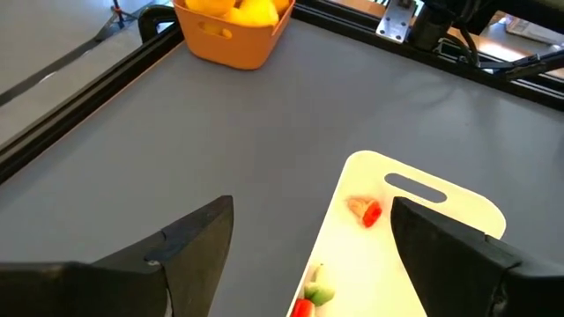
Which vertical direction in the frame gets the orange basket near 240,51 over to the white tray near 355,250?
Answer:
down
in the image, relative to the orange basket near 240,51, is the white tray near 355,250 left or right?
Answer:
right
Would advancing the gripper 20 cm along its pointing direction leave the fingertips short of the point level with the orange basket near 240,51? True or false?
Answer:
true
